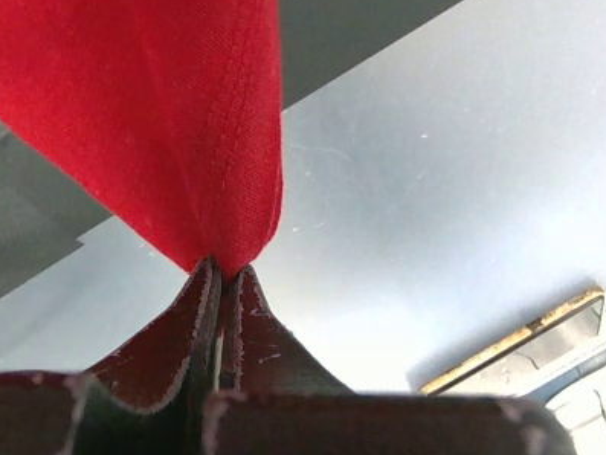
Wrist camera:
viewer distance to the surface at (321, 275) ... 33 cm
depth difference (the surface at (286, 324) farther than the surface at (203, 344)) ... 26 cm
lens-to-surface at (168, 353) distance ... 9 cm
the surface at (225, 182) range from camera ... 14 cm
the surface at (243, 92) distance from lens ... 14 cm
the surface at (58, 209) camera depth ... 23 cm
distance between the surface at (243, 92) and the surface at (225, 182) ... 2 cm
